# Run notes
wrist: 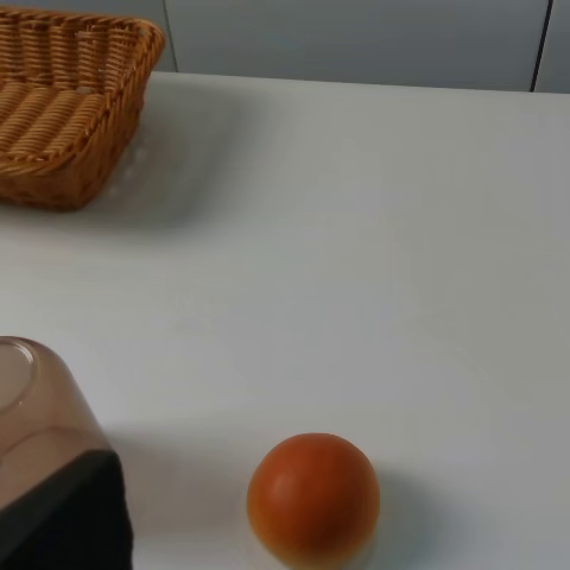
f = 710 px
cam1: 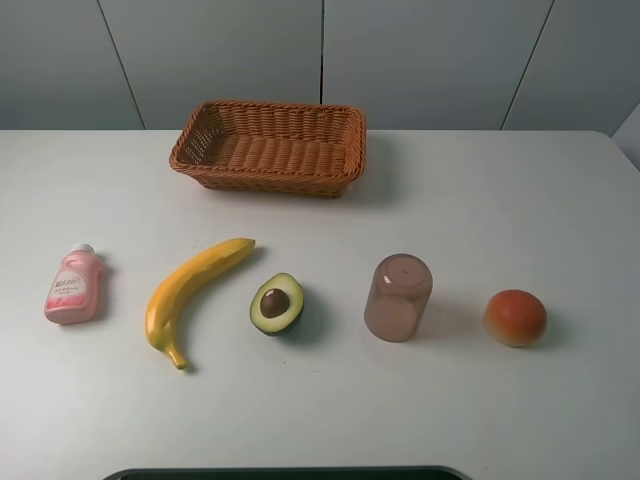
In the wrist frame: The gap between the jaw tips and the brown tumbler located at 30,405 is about 25.4 cm.
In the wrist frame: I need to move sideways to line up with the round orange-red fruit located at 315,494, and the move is 3.3 cm left.
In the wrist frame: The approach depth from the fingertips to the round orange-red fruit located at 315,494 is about 17.1 cm.
